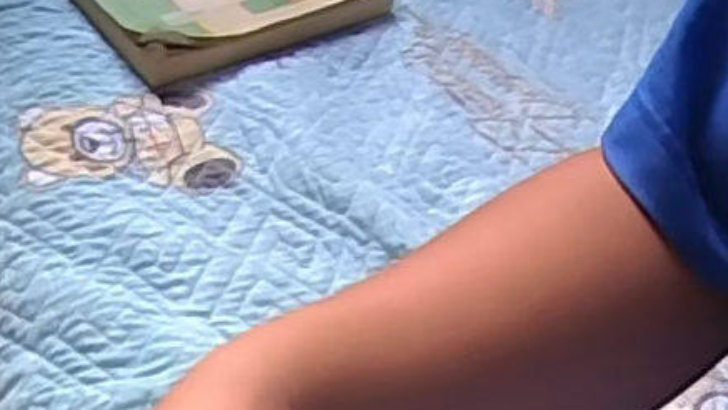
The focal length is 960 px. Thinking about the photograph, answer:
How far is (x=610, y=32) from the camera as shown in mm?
846

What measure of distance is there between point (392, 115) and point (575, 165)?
37.0 centimetres

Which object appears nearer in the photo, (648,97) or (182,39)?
(648,97)

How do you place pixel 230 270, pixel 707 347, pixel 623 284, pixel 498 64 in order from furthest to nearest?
1. pixel 498 64
2. pixel 230 270
3. pixel 707 347
4. pixel 623 284

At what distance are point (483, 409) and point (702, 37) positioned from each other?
0.483ft

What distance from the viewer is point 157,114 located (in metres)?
0.674

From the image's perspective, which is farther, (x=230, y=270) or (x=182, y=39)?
(x=182, y=39)

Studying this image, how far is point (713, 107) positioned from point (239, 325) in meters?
0.315

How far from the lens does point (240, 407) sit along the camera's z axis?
0.232 meters

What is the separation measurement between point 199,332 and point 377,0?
0.364 meters

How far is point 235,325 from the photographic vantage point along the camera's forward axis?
56.0 centimetres

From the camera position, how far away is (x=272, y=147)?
0.661m

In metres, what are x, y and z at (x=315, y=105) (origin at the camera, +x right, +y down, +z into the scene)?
(-0.036, -0.074, 0.705)

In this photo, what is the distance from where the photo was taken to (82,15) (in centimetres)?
73.9

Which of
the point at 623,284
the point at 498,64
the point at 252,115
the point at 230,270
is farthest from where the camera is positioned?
the point at 498,64

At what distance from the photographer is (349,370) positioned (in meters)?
0.261

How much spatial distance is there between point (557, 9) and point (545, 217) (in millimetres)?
578

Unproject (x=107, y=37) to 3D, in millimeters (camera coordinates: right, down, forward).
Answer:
(-201, -131, 724)

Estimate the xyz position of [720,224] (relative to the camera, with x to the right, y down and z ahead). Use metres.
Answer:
(0.118, 0.005, 0.338)

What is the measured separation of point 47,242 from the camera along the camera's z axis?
1.911ft

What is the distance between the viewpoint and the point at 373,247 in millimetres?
612

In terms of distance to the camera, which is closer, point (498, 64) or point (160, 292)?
point (160, 292)

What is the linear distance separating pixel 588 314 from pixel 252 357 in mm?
116
